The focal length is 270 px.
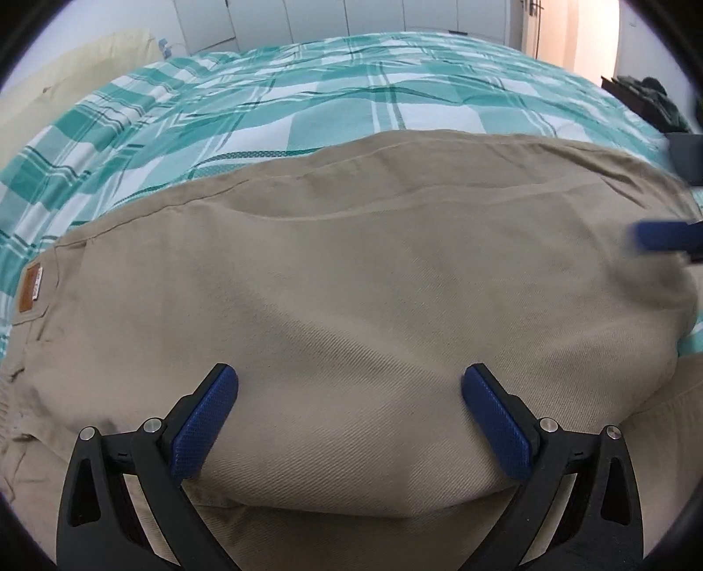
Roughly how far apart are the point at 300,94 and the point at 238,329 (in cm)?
31.7

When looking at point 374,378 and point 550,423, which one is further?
point 374,378

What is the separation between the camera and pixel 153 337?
121 millimetres

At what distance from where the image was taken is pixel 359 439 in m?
0.083

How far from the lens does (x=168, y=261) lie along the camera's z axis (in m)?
0.145

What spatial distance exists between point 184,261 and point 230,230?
35mm

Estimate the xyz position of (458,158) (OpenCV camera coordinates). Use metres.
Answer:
(0.078, -0.093, 0.165)

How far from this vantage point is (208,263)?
0.466 ft

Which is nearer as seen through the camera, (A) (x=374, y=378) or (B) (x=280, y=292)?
(A) (x=374, y=378)

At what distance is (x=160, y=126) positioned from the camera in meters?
0.317

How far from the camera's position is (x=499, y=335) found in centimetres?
10.2

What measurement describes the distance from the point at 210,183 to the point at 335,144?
0.333 ft

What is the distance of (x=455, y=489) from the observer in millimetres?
69

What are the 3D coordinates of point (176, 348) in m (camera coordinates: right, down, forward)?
(-0.087, 0.029, 0.116)

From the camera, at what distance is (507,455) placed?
62 millimetres

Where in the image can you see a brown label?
(31, 289)

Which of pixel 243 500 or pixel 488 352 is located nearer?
pixel 243 500

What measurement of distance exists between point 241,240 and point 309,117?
0.525 feet
